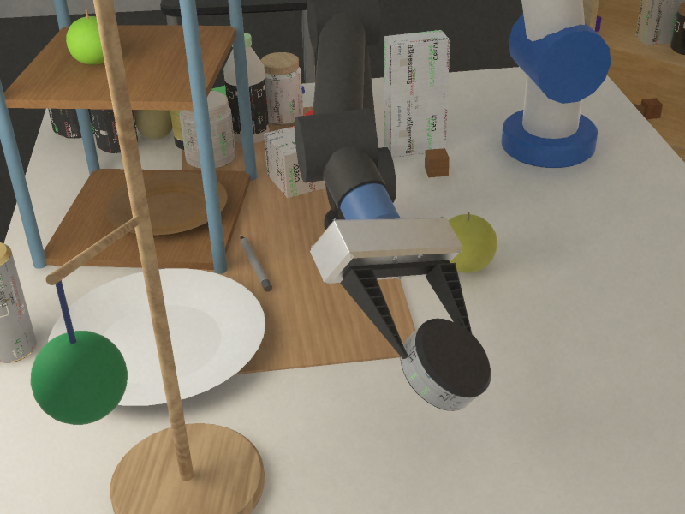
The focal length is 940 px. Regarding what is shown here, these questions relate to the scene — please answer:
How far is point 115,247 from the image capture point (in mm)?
1214

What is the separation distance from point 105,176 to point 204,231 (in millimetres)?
224

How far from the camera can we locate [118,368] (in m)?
0.585

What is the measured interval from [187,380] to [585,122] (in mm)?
757

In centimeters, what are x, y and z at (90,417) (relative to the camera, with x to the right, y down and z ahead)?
(-15.6, 9.9, 57.9)

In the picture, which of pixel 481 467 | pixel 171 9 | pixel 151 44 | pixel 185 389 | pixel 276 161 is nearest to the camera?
pixel 481 467

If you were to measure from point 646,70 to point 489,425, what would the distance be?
184.7 centimetres

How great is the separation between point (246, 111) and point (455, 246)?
0.468 m

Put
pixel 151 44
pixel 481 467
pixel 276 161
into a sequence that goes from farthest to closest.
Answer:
pixel 276 161
pixel 151 44
pixel 481 467

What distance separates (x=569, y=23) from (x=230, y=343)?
2.119 feet

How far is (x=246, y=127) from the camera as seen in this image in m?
1.319

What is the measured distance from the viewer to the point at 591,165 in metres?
1.381

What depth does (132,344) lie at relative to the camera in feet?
3.477

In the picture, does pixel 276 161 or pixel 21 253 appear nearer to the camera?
pixel 21 253

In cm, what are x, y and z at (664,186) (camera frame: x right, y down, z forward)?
(45.6, -10.0, 132.7)

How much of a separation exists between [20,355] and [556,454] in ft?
1.939

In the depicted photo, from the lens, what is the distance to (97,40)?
111.1cm

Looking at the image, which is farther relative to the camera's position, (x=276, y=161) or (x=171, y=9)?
(x=171, y=9)

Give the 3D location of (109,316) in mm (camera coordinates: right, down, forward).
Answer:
(-274, 70, 1098)

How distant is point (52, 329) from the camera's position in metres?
1.059

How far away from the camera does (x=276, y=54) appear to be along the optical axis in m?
1.490

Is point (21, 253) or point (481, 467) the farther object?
point (21, 253)

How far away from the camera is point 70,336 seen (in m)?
0.573
